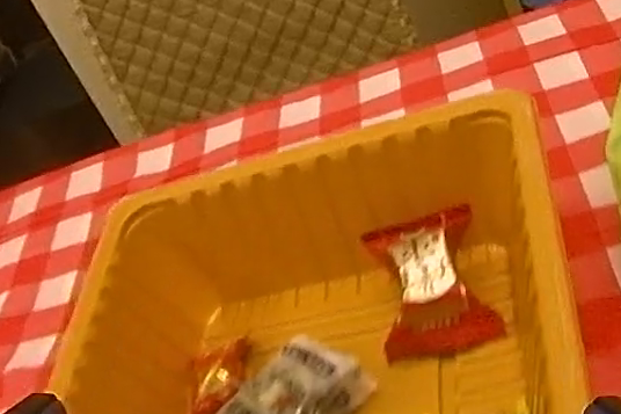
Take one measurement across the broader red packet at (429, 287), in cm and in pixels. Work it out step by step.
Physical size ≈ 6.0 cm
Edges: (409, 221), (449, 353)
Size in the image = √((449 − 409)² + (353 − 221)²) = 138 px
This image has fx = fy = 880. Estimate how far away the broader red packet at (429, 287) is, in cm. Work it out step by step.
Distance from the camera = focal length × physical size ÷ size in the image = 880 × 6.0 ÷ 138 = 38.3 cm
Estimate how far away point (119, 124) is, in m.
1.418
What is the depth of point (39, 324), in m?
0.499
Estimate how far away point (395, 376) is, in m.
0.364
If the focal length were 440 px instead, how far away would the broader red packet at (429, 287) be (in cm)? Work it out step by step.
Distance from the camera = focal length × physical size ÷ size in the image = 440 × 6.0 ÷ 138 = 19.1 cm
